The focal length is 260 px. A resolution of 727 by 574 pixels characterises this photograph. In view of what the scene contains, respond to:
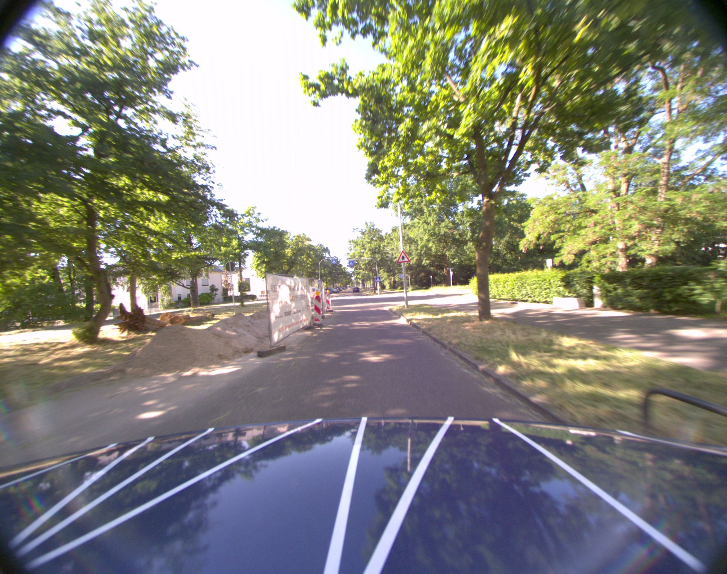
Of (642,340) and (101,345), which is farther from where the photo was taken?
(101,345)

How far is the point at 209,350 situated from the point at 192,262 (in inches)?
292

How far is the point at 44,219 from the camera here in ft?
27.6

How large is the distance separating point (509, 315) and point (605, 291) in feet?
9.76

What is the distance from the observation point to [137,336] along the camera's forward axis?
32.7 feet

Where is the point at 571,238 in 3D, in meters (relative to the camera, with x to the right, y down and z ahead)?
(13.24, -3.29, 16.36)

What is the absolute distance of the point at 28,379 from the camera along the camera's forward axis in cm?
538

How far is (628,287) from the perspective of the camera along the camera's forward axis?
25.9ft

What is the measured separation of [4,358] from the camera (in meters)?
7.52

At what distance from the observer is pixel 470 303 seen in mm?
15937

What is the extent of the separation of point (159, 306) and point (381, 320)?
45947 mm

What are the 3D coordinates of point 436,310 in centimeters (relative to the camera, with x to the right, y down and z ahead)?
(376, 110, 1337)

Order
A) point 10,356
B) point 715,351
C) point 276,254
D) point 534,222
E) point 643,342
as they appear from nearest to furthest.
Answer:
1. point 715,351
2. point 643,342
3. point 10,356
4. point 534,222
5. point 276,254

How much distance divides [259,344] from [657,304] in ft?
38.2

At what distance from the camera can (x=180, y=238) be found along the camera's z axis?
1541 centimetres

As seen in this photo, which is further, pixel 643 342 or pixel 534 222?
pixel 534 222

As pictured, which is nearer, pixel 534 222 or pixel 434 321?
pixel 434 321

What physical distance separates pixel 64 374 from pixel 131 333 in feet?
16.2

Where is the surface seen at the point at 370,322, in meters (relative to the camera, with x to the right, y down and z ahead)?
(0.26, 1.52, 11.95)

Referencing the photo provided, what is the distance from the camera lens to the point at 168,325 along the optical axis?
11.3 meters

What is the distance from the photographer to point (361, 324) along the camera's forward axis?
11228 millimetres

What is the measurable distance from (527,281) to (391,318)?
671cm

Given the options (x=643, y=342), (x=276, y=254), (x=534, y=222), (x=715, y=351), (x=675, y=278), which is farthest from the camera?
(x=276, y=254)
